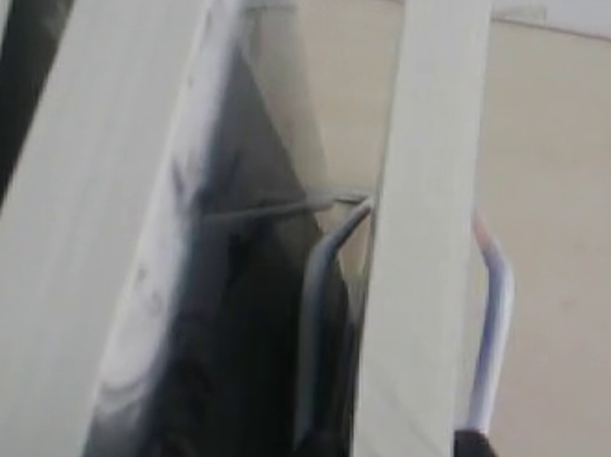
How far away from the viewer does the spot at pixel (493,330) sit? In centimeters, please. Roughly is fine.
32 centimeters
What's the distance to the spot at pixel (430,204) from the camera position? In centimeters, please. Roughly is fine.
11 centimeters
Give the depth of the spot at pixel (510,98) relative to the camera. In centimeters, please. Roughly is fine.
35 centimeters
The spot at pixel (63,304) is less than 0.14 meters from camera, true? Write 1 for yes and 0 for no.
1
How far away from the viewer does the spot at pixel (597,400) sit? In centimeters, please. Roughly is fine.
31 centimeters
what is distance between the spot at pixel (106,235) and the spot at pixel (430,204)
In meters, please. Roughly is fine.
0.04 meters
